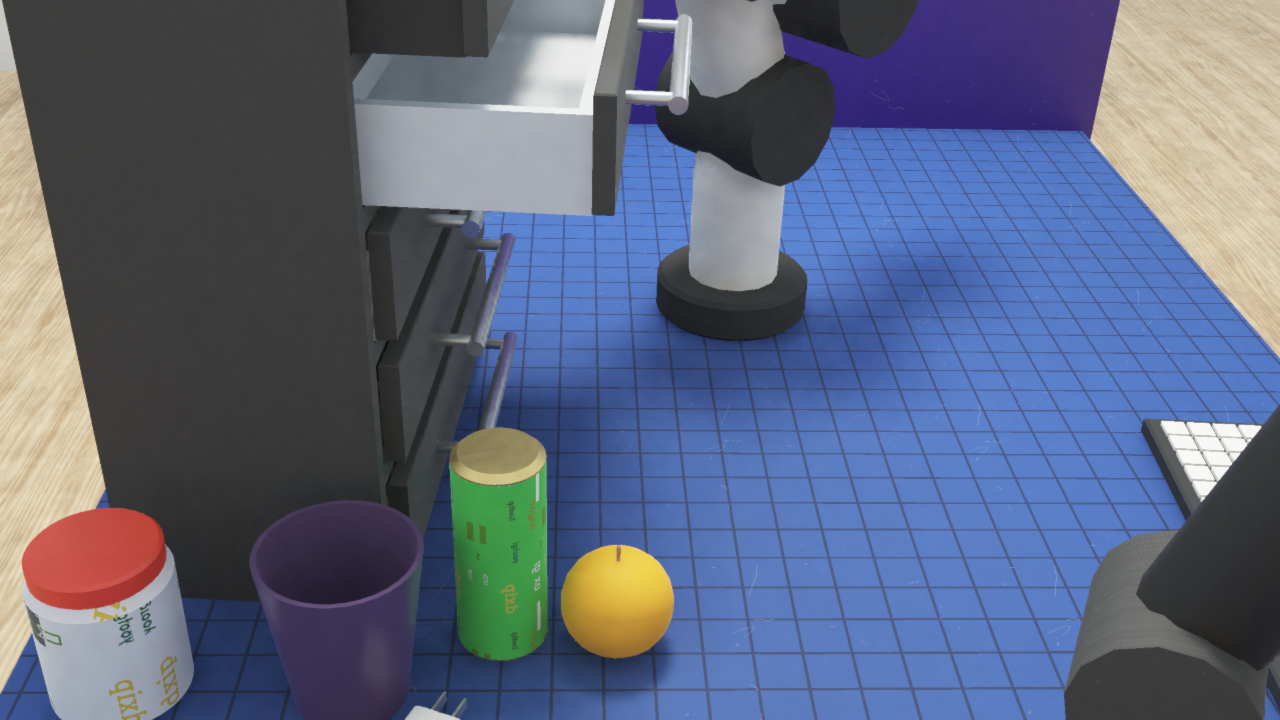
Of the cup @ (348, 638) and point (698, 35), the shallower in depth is the cup @ (348, 638).
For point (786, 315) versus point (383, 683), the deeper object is point (786, 315).
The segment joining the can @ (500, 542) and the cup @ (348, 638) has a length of 10cm.
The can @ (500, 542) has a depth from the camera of 74cm.
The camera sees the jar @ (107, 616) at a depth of 69cm.
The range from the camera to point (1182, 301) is 121cm.
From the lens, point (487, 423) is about 91cm away.
